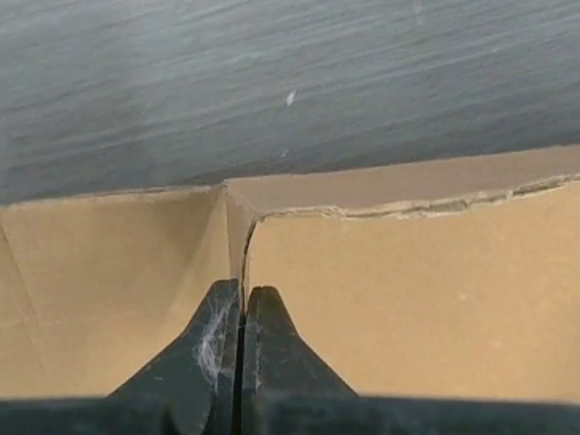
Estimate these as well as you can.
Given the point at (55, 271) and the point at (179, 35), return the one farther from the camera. point at (179, 35)
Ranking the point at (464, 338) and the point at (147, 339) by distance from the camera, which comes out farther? point at (464, 338)
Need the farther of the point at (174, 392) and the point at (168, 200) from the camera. point at (168, 200)
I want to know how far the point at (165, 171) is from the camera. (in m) 0.302
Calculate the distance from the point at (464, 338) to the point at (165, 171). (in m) 0.157
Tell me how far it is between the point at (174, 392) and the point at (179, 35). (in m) 0.252
